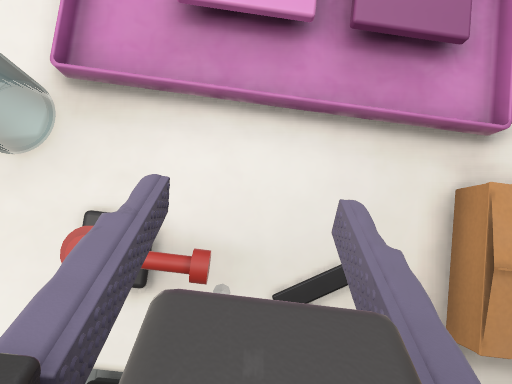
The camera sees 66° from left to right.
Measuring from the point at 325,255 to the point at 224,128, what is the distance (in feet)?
0.60

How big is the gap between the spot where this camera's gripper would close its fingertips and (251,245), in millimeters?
273

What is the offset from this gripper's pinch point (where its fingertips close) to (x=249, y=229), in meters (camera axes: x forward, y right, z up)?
(0.270, -0.006, -0.036)

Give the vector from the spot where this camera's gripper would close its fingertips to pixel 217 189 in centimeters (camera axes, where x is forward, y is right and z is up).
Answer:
(27.2, -4.2, 0.8)

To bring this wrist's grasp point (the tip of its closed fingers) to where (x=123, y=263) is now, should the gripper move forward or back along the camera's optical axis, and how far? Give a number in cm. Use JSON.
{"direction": "back", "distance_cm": 6.0}

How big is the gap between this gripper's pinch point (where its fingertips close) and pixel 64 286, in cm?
8.9

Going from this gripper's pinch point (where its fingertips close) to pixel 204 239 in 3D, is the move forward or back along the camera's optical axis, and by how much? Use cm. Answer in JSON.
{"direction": "forward", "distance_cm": 26.6}

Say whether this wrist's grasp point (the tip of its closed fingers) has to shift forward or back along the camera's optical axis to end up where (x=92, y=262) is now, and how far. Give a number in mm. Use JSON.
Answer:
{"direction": "back", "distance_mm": 66}

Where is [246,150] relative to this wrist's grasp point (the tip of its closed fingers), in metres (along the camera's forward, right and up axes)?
(0.278, -0.009, 0.053)

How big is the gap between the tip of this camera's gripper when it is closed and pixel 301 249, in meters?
0.28

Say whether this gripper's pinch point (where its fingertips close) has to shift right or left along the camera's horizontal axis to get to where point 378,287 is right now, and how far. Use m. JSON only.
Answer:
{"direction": "right", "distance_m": 0.036}

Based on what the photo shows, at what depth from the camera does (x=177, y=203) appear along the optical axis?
436 millimetres

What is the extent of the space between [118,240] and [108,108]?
1.208ft

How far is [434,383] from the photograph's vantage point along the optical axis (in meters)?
0.08

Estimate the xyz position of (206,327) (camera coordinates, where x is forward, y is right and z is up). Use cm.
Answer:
(4.4, -0.5, -1.5)

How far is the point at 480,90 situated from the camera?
1.526 ft

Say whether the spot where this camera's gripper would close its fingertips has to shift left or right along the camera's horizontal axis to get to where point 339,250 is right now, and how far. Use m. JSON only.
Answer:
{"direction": "right", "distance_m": 0.034}

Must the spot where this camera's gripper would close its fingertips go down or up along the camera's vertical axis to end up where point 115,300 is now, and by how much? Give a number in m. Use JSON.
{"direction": "down", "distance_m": 0.023}

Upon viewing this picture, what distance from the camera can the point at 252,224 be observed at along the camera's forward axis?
439 mm

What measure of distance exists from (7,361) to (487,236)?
1.375 ft
